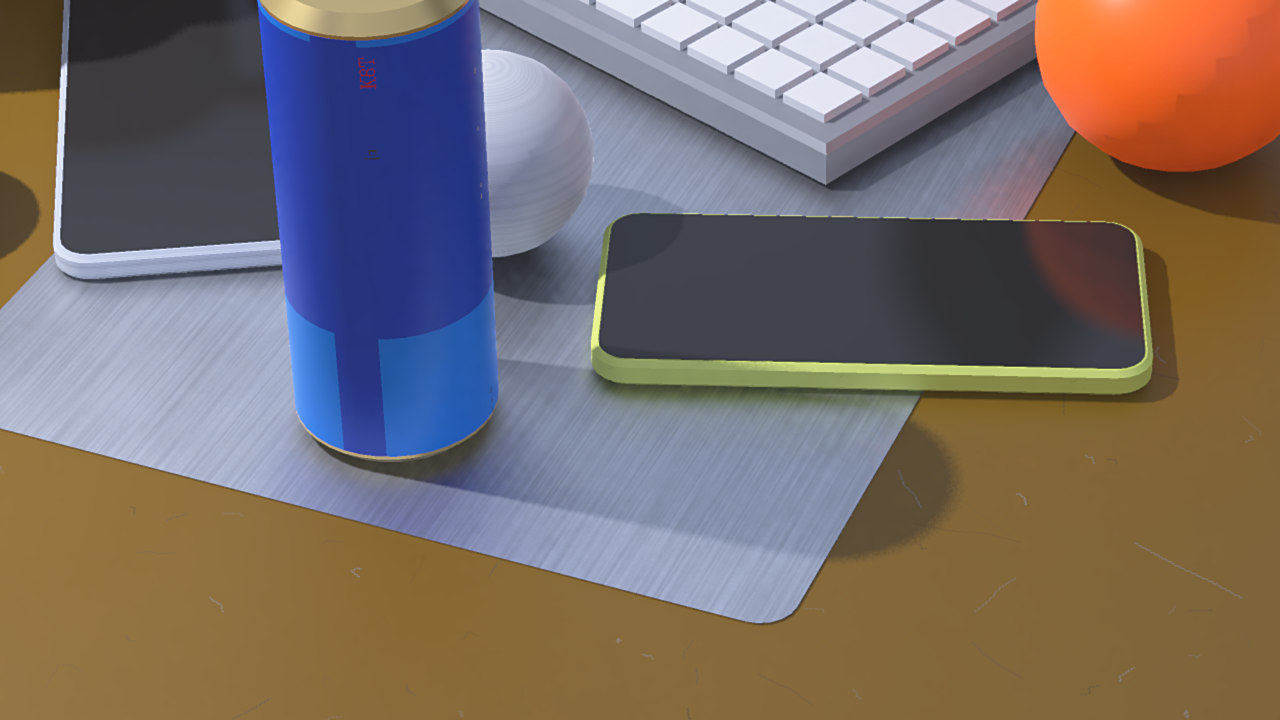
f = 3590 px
the depth at the phone at (872,304)?
Options: 156.6 cm | 95.8 cm
Answer:
95.8 cm
What is the depth value of the point at (825,101)?
Options: 186.9 cm | 102.3 cm | 56.0 cm | 341.4 cm
Answer:
102.3 cm
How far back from the lens is the point at (786,244)?
Options: 156.9 cm | 98.2 cm
Answer:
98.2 cm
is the point at (842,609) further away than 40 cm from cam
Options: No | Yes
Answer:
Yes
